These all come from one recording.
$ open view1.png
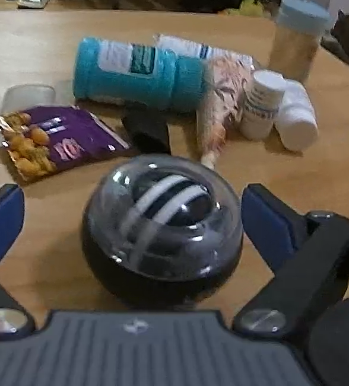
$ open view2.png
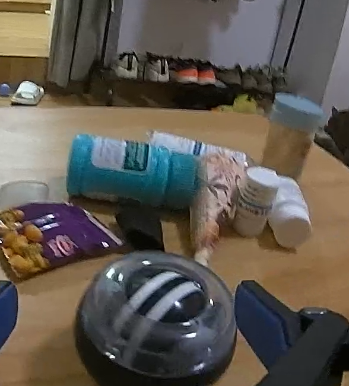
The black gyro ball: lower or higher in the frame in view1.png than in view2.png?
higher
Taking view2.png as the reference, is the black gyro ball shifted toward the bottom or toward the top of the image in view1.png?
toward the top
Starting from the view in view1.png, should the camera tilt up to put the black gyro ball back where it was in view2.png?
yes
